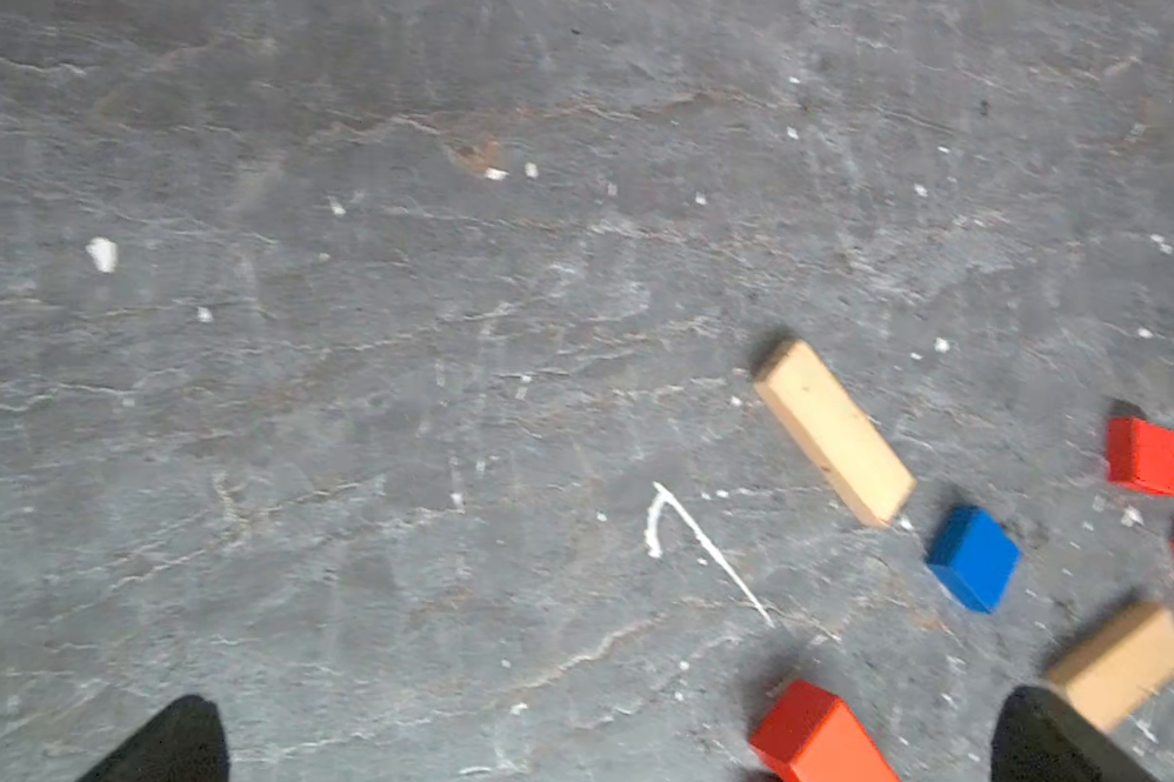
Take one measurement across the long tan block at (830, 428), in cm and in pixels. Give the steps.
Actual size ≈ 7.9 cm
Opposite edges: (773, 356), (897, 511)
Size in the image = √((897 - 773)² + (511 - 356)²) = 198 px
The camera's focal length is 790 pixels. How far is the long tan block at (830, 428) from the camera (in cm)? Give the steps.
Distance = focal length × actual size / size in the image = 790 × 7.9 / 198 = 31.5 cm
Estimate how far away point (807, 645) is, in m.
0.312
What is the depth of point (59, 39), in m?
0.255
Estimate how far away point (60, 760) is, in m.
0.223
